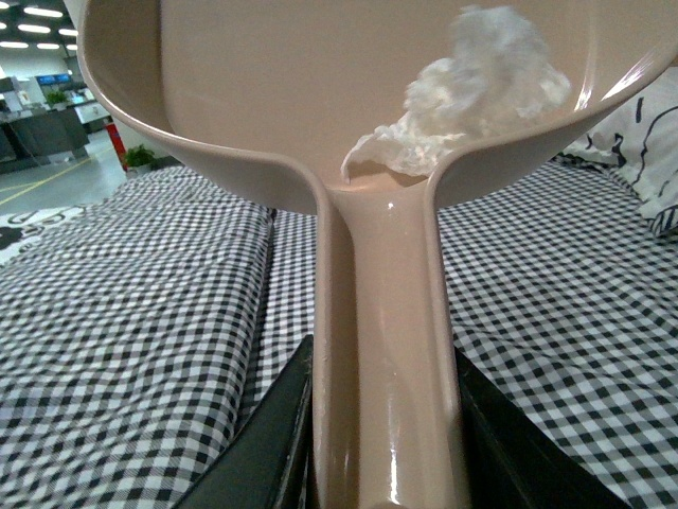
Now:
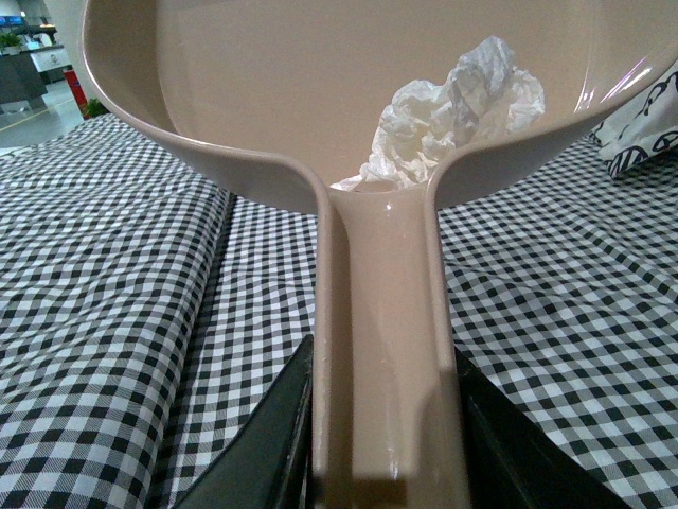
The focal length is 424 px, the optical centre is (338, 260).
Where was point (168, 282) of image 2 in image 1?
[214, 365]
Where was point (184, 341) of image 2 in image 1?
[231, 429]
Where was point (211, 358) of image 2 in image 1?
hidden
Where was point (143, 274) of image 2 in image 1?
[190, 356]
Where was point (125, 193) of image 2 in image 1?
[168, 263]
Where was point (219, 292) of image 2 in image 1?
[261, 367]
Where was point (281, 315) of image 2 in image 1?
hidden
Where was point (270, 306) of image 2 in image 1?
hidden
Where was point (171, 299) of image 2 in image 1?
[217, 384]
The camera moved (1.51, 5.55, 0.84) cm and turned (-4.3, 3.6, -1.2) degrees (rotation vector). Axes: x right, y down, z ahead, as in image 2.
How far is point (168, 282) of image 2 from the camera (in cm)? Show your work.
Match in image 1: (214, 365)
Lens distortion: small
Corrected for the turn = (214, 365) rotated by (4.3, -3.6, 1.2) degrees = (185, 331)
Disparity in y = 331 - 282 = 49 px
Pixels from centre = 331 - 260 = 71 px
Depth = (focal length * move down - pixels from centre * move ahead) / disparity = (424 * 5.55 - 71 * 0.84) / 49 = (2353.2 - 59.64) / 49 = 2293.56 / 49 = 46.8 cm
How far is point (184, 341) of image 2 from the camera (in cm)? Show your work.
Match in image 1: (231, 429)
Lens distortion: small
Corrected for the turn = (231, 429) rotated by (4.3, -3.6, 1.2) degrees = (202, 393)
Disparity in y = 393 - 341 = 52 px
Pixels from centre = 393 - 260 = 133 px
Depth = (focal length * move down - pixels from centre * move ahead) / disparity = (424 * 5.55 - 133 * 0.84) / 52 = (2353.2 - 111.72) / 52 = 2241.48 / 52 = 43.1 cm
